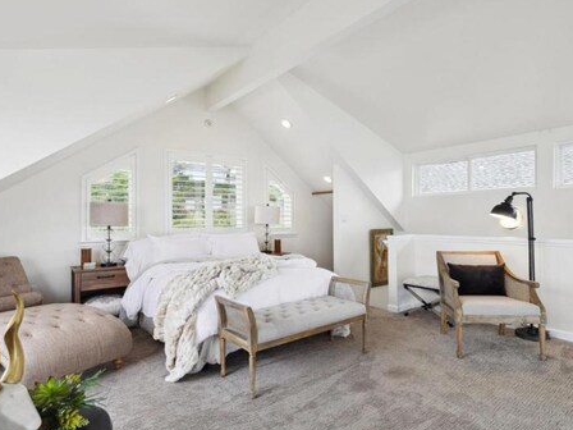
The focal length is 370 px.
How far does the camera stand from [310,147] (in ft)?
18.3

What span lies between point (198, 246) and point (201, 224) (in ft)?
2.40

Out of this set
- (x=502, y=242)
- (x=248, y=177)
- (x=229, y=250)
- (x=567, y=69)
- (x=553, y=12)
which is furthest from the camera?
(x=248, y=177)

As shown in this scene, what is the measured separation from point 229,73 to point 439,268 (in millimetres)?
3403

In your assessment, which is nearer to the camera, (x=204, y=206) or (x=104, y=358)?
(x=104, y=358)

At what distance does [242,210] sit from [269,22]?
9.96 ft

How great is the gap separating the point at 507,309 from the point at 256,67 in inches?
135

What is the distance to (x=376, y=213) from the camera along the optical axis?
5.73m

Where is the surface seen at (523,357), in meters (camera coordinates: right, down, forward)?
(2.08, 1.25, 3.05)

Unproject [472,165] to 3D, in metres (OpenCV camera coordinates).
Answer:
(2.63, -0.69, 5.04)

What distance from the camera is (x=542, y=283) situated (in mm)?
3665

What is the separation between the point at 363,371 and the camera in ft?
9.44

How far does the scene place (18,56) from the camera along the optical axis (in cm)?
310

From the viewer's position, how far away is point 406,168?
5.77m

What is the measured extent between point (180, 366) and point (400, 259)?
300cm

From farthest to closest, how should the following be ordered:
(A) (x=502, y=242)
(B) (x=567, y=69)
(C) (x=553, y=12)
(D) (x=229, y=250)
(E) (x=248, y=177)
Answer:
(E) (x=248, y=177), (D) (x=229, y=250), (A) (x=502, y=242), (B) (x=567, y=69), (C) (x=553, y=12)

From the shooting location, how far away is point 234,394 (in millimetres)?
2579

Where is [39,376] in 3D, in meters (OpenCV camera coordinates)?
(-1.60, 1.06, 2.47)

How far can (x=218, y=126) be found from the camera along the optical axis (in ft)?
19.1

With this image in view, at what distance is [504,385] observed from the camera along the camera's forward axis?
2.55 metres

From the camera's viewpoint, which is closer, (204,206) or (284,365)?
(284,365)

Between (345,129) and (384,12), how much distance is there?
2376 millimetres

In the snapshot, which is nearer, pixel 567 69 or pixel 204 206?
pixel 567 69
